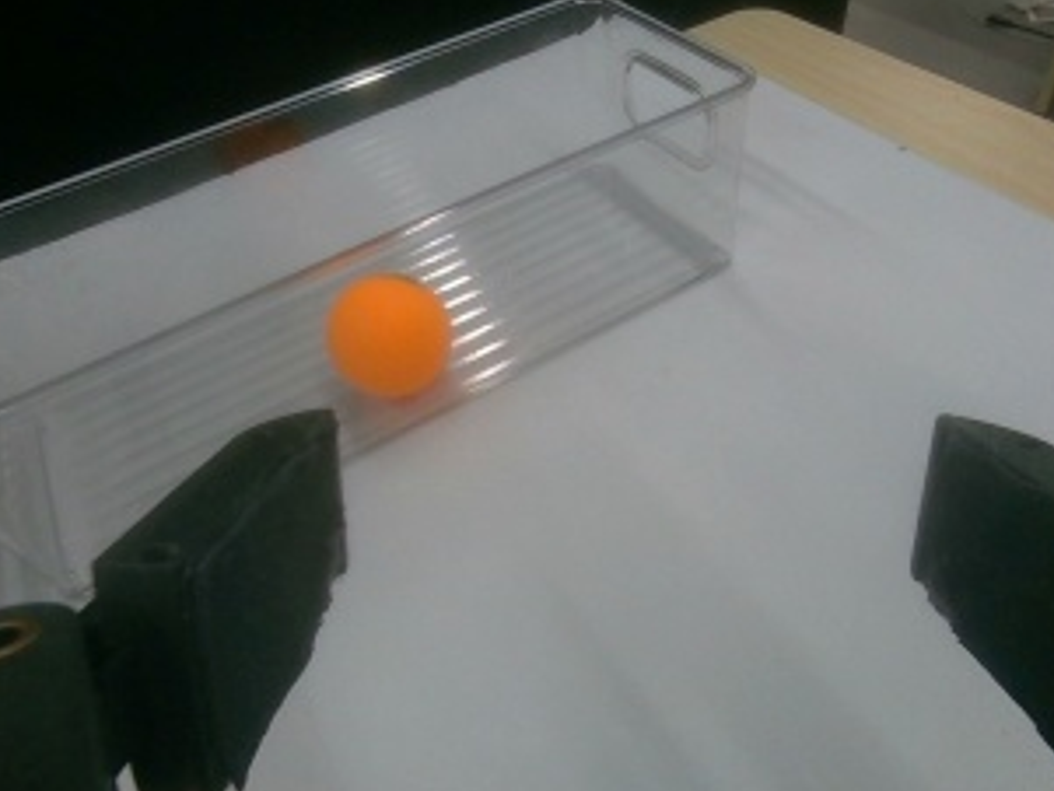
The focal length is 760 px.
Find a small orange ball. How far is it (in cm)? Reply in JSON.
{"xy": [386, 316], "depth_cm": 22.3}
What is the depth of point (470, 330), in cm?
24.9
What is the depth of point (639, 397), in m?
0.255
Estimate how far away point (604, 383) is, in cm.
26.0
